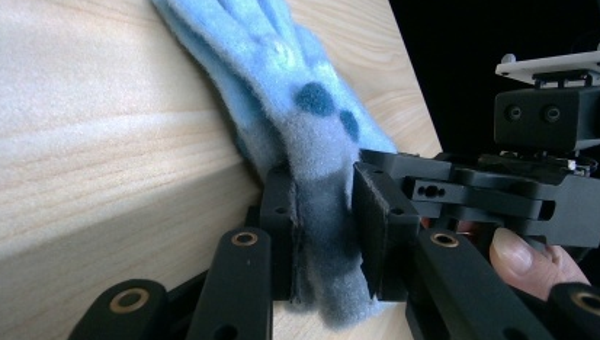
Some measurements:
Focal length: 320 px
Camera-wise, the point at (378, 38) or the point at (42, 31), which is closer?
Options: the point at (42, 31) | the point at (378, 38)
the point at (42, 31)
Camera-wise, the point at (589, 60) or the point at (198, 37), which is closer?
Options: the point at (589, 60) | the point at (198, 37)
the point at (198, 37)
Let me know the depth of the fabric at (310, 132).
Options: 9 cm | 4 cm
9 cm
